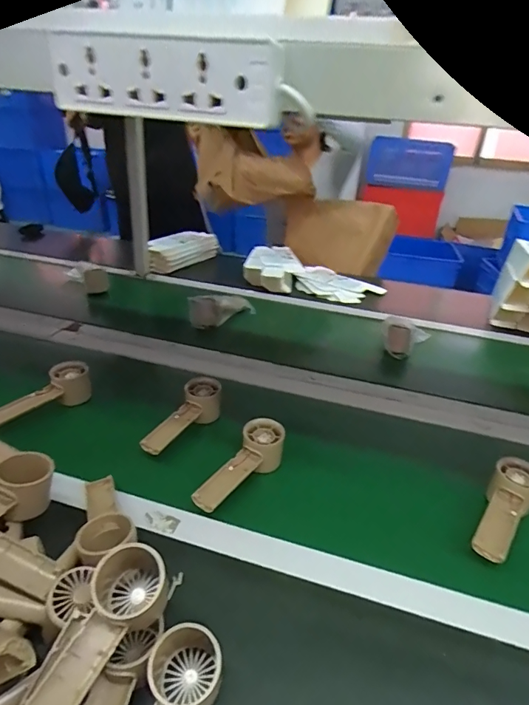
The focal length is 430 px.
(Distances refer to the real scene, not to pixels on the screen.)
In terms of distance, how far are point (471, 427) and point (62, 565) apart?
24.45 inches

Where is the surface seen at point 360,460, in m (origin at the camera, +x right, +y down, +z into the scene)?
(0.153, 0.170, 0.680)

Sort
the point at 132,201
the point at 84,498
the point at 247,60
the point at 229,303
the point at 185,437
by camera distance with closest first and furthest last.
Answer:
the point at 247,60, the point at 84,498, the point at 185,437, the point at 229,303, the point at 132,201

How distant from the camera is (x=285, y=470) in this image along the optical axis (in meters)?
0.626

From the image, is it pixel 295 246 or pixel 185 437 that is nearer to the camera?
pixel 185 437

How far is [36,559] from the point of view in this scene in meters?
0.401

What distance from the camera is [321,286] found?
121.6cm

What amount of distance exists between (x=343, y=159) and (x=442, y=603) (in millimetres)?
1484

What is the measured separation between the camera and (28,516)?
1.533 feet

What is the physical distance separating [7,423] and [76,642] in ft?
1.289

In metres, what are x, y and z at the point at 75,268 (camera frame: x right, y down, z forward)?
(-0.536, -0.238, 1.221)

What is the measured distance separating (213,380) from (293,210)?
1072 mm

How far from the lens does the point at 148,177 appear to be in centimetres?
117.9

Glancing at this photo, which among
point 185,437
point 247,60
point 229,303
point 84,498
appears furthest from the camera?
point 229,303

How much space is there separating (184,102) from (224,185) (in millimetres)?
1231

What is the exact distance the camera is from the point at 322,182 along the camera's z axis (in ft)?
5.194

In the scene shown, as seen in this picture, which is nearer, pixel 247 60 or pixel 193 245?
pixel 247 60

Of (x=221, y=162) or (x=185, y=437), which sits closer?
(x=185, y=437)

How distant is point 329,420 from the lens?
2.340 ft

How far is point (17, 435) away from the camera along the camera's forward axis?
2.106 ft

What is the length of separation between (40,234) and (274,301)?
0.938m

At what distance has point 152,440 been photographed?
61.3 cm

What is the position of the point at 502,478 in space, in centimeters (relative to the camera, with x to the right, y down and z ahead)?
(31.5, 16.7, 56.8)
